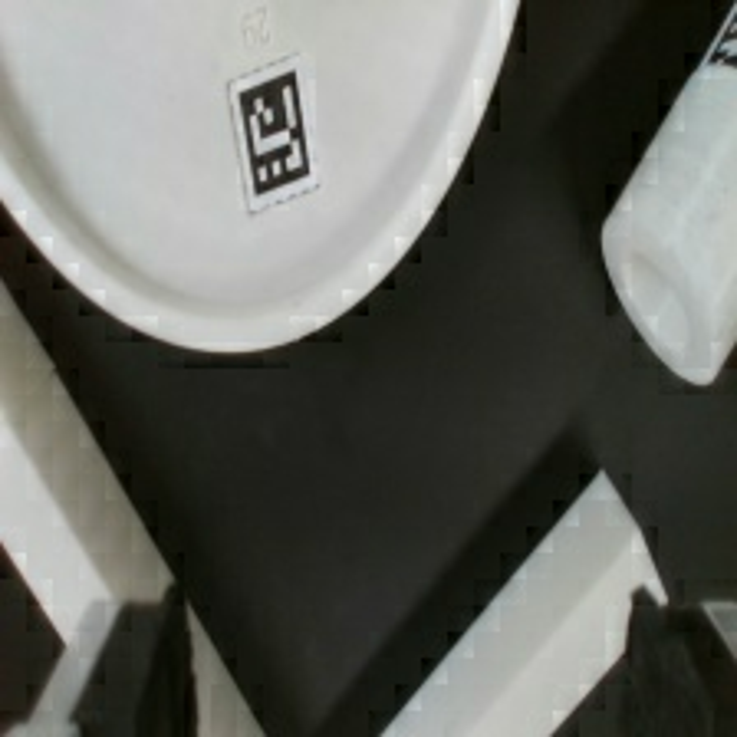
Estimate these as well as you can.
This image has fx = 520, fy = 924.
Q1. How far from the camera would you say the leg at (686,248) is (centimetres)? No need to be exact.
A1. 16 cm

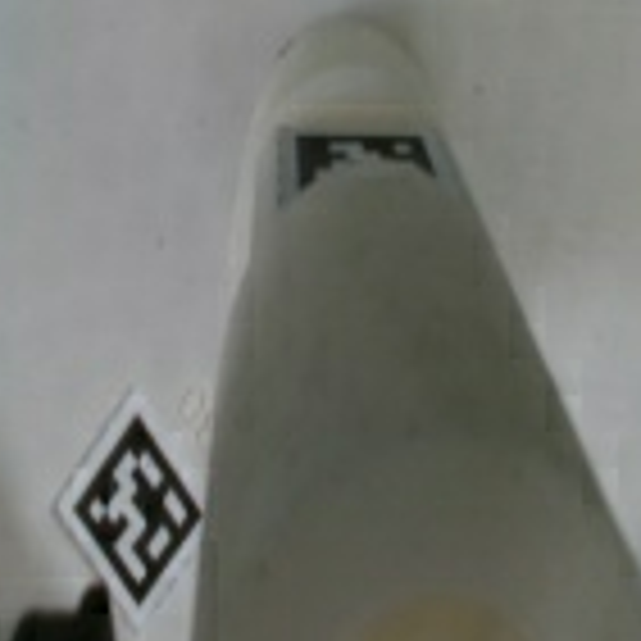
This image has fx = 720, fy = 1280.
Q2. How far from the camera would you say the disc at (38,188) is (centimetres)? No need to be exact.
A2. 15 cm

